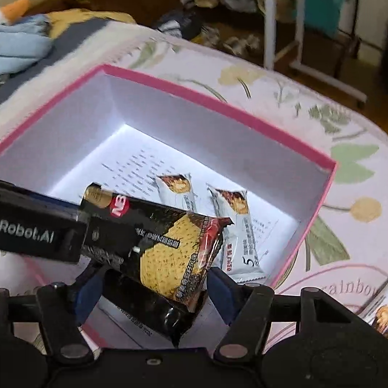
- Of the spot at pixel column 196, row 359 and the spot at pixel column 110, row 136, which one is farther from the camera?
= spot at pixel column 110, row 136
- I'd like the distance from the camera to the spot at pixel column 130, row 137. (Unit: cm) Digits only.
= 36.4
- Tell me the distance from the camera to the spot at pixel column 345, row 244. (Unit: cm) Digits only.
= 25.9
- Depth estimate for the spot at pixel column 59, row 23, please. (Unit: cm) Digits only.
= 69.4
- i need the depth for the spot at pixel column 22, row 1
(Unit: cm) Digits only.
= 55.2
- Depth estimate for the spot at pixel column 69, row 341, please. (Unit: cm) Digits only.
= 5.4
